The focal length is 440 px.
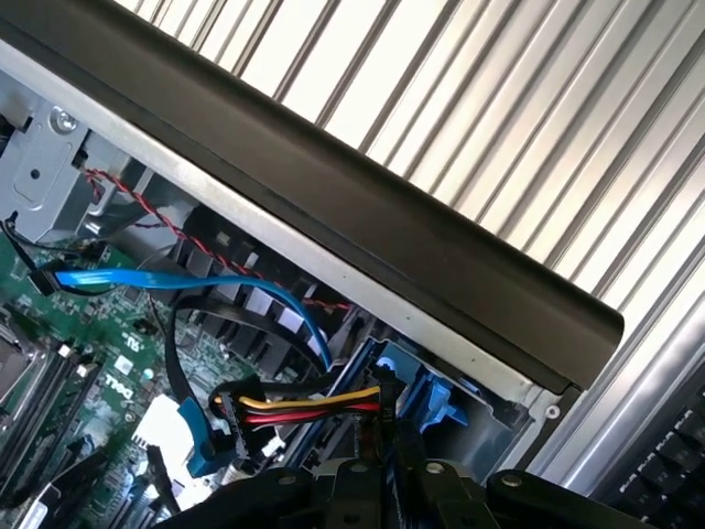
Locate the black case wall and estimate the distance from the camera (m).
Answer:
(384, 243), 0.159 m

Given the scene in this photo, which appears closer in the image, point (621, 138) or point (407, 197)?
point (407, 197)

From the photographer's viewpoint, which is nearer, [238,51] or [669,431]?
[669,431]

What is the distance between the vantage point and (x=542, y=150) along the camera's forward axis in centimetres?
31.1

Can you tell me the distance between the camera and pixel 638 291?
309mm

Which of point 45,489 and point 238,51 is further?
point 238,51

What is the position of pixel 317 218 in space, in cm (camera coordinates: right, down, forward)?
(-1.3, -1.9, 16.1)

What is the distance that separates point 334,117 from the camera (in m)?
0.329

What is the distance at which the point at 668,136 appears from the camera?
30.0 centimetres

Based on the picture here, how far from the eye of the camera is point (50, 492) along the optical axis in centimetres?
28.1

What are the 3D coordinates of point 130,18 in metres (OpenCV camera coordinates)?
(-0.090, -0.103, 0.175)

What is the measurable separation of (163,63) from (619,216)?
0.993 feet

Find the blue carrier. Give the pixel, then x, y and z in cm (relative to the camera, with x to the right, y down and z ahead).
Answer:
[432, 399], at (3.6, 5.8, 19.4)

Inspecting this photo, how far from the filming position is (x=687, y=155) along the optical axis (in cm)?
29.9

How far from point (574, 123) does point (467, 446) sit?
239 mm

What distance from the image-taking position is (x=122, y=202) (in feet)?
0.644

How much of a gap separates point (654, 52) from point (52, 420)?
515mm

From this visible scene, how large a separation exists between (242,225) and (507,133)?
0.228 meters

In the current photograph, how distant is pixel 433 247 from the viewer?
0.158 metres
